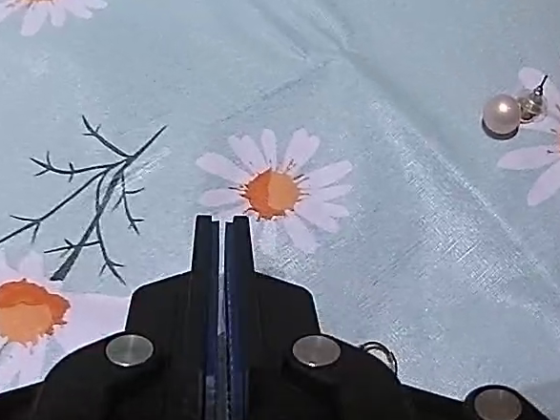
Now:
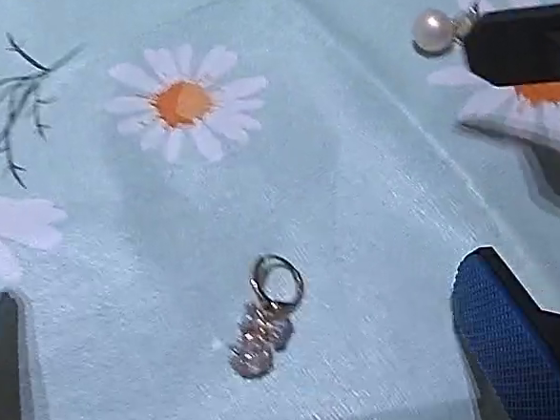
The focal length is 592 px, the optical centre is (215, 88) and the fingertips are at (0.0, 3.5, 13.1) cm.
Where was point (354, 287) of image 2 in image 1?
[444, 365]
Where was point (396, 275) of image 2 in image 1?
[480, 354]
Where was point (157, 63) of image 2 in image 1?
[243, 151]
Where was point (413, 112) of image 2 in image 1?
[486, 196]
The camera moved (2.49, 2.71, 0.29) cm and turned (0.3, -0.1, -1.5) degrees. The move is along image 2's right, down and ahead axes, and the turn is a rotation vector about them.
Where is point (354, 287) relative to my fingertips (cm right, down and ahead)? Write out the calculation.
Same point in image 1: (444, 365)
Lens distortion: too large to triangulate
Depth ≈ 12.7 cm
Right of the camera ≈ 3.2 cm
Down from the camera ≈ 4.5 cm
From the fingertips = (right, down, depth) − fingertips = (3.2, 4.5, 12.7) − (0.0, 3.5, 13.1) = (3.2, 1.0, -0.4) cm
Between the fingers? maybe
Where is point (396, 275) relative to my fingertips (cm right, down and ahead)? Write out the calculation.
Same point in image 1: (480, 354)
Lens distortion: too large to triangulate
Depth ≈ 12.8 cm
Right of the camera ≈ 4.2 cm
Down from the camera ≈ 4.3 cm
From the fingertips = (right, down, depth) − fingertips = (4.2, 4.3, 12.8) − (0.0, 3.5, 13.1) = (4.2, 0.8, -0.3) cm
Between the fingers? maybe
